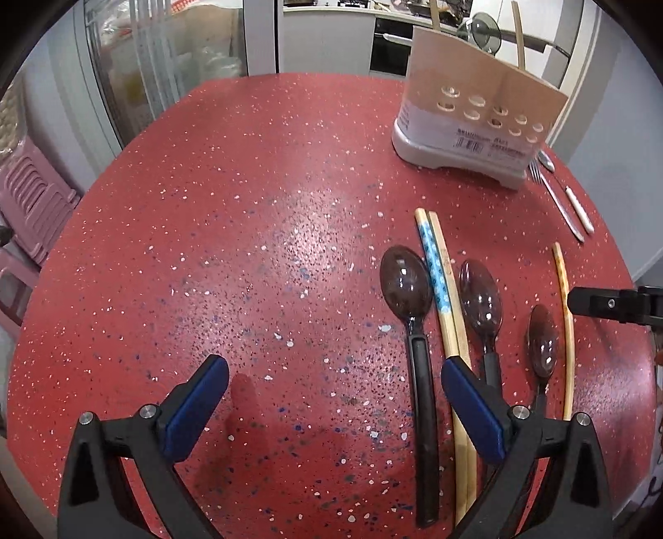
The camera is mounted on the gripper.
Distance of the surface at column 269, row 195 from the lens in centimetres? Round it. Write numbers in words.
fifteen centimetres
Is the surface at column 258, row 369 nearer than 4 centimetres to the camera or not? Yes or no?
no
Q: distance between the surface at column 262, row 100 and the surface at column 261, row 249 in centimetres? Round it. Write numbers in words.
twenty-five centimetres
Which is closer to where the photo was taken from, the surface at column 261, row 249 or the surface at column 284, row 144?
the surface at column 261, row 249
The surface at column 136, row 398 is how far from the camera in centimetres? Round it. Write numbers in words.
eight centimetres
